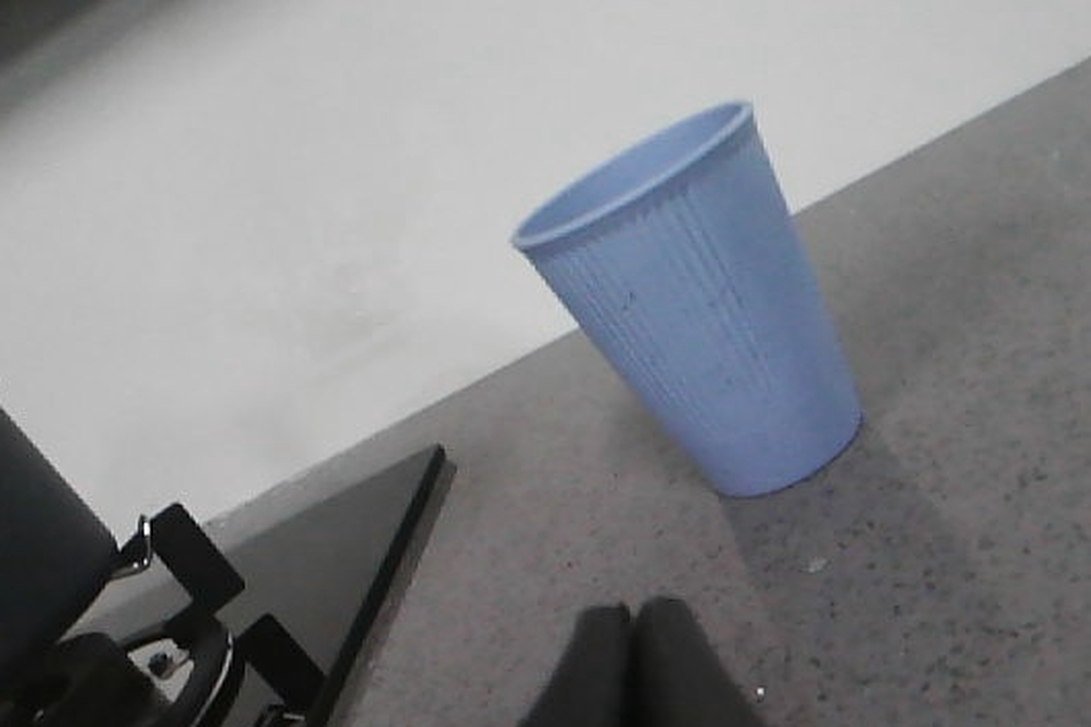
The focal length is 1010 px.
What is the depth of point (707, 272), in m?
0.27
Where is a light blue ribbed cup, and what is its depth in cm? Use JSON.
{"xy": [670, 250], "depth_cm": 26.8}
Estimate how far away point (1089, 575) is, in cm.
21.7
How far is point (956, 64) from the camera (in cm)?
56.2
